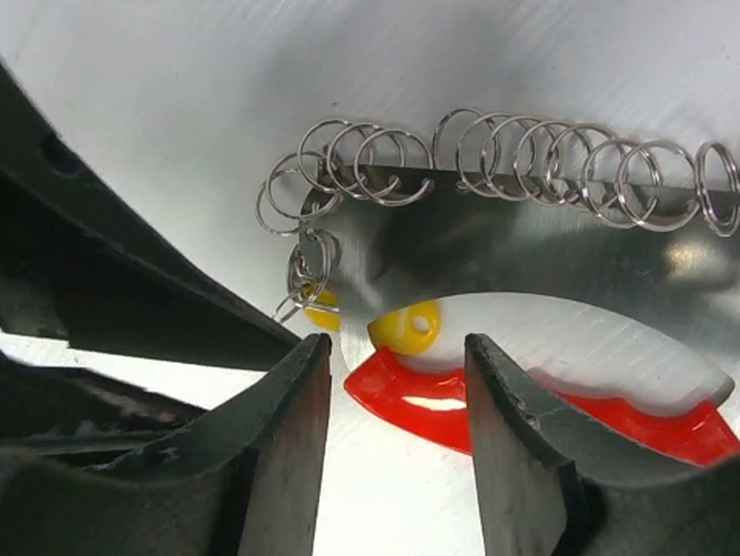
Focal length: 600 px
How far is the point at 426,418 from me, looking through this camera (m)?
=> That's 0.193 m.
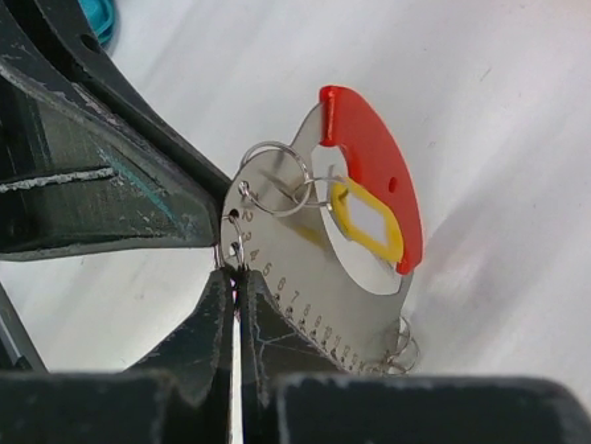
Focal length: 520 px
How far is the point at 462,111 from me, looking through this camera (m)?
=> That's 0.272 m.
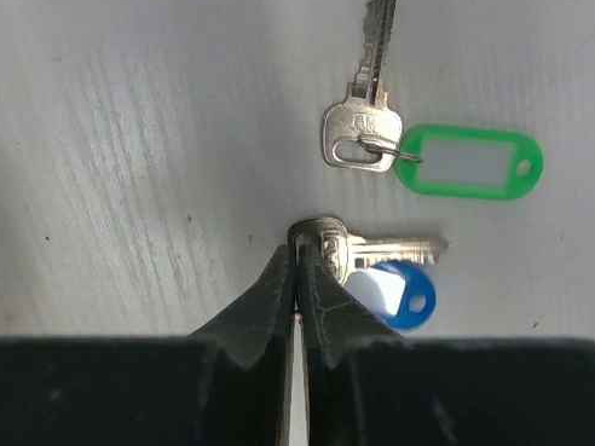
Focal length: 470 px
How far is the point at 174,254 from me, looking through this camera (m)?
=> That's 0.154 m.
